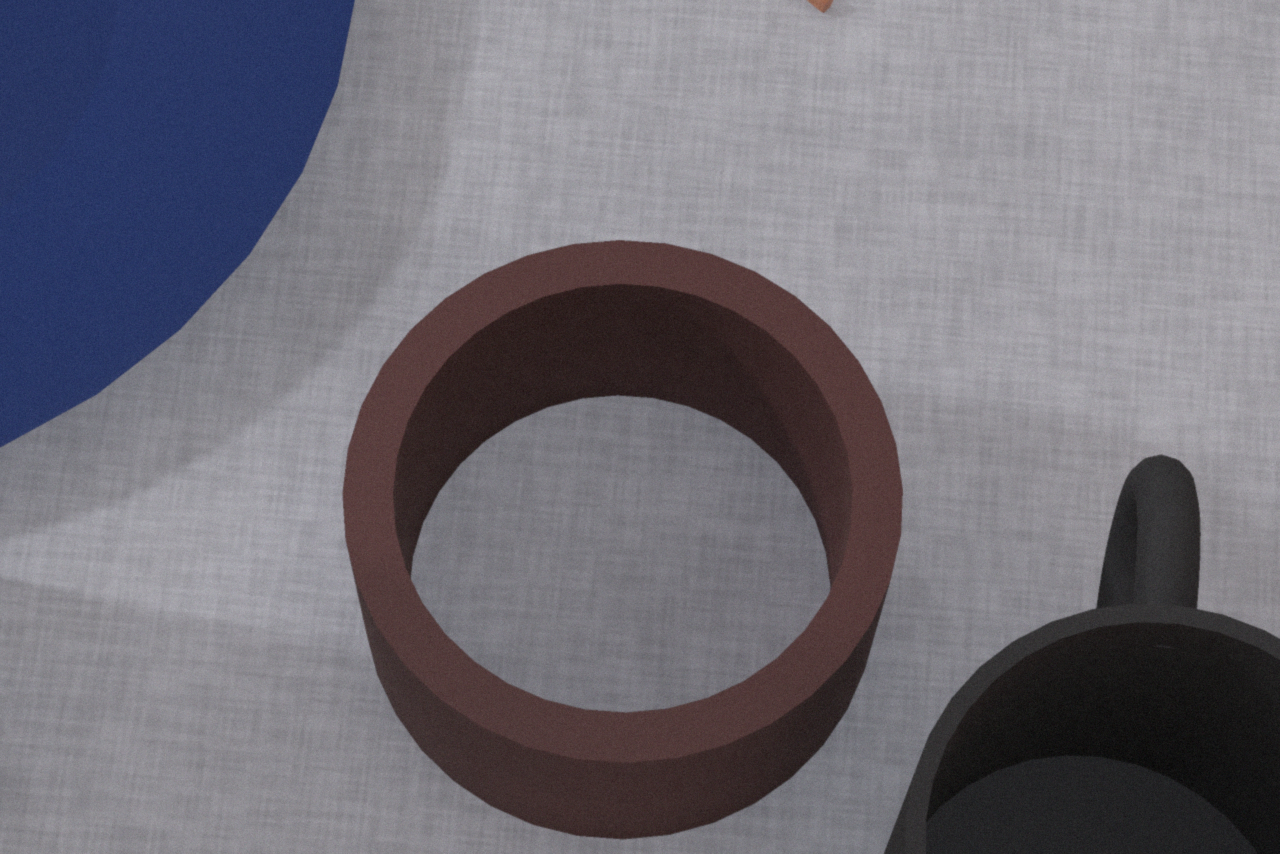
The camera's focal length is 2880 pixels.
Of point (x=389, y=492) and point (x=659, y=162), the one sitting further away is point (x=659, y=162).
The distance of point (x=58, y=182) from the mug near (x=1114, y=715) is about 22 centimeters.
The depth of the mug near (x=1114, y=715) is 48 centimeters.
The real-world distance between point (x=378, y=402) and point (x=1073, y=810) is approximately 14 centimeters.
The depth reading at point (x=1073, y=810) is 50 centimeters.
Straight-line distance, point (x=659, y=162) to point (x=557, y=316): 7 centimeters.
